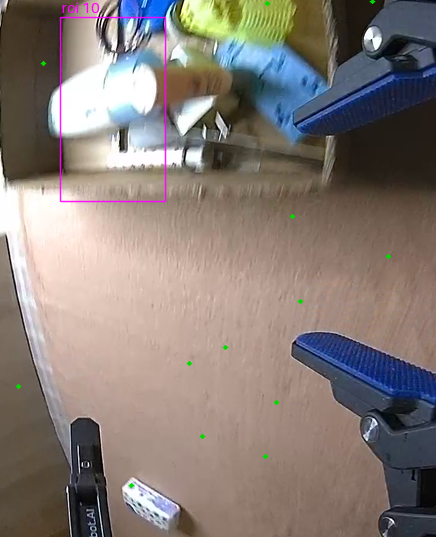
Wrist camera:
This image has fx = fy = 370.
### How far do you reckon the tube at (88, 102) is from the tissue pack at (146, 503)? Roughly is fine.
432 millimetres

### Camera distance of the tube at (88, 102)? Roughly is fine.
214 millimetres

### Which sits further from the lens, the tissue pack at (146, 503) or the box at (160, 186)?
the tissue pack

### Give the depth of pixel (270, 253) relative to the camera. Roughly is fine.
233 millimetres

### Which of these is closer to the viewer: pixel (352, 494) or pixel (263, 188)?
pixel (263, 188)

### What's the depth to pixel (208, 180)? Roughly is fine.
182 millimetres

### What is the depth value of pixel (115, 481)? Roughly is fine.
447 millimetres

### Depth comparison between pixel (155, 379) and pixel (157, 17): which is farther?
pixel (155, 379)

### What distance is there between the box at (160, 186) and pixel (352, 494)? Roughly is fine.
288 millimetres

